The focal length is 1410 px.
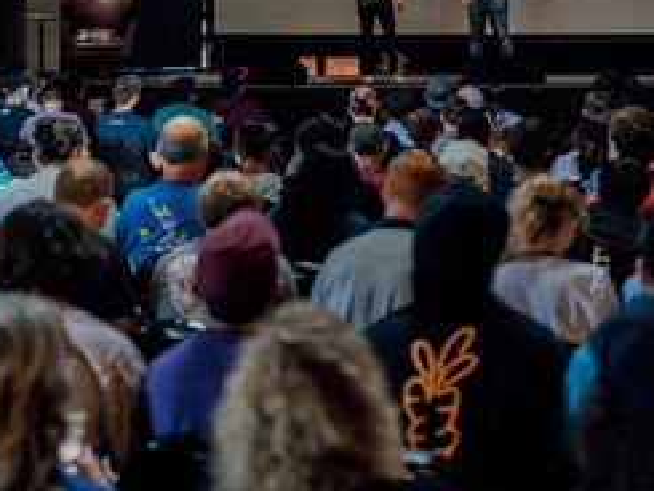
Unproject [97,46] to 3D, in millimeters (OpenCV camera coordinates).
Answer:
(-2205, -1914, 13573)

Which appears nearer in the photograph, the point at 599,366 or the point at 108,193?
the point at 599,366

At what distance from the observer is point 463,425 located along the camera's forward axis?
2.70m

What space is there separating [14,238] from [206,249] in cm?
42

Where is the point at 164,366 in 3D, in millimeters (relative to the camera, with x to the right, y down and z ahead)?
(-312, 232, 2736)

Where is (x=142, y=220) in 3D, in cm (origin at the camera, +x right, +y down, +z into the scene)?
(-59, -8, 454)

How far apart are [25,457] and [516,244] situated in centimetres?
177

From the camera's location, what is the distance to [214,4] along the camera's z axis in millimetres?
15007

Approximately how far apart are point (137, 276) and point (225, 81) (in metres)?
4.12

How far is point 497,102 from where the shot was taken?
1043 centimetres

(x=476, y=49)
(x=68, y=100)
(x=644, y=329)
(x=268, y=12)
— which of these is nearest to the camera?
(x=644, y=329)

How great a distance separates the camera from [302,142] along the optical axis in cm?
490

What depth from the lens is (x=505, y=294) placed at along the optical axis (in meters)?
3.38

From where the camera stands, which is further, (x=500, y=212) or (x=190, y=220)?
(x=190, y=220)

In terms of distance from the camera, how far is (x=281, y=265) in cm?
334

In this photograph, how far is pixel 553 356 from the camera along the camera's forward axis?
2.73 metres

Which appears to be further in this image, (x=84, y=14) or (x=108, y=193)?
(x=84, y=14)

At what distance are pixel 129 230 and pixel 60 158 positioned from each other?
0.71m

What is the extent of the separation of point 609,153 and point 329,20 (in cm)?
949

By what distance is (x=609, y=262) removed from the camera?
13.6ft

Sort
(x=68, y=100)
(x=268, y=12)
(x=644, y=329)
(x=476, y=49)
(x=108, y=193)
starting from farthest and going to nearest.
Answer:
(x=268, y=12)
(x=476, y=49)
(x=68, y=100)
(x=108, y=193)
(x=644, y=329)

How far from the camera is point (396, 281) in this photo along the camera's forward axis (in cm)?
337

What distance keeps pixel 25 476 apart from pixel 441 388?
38.3 inches
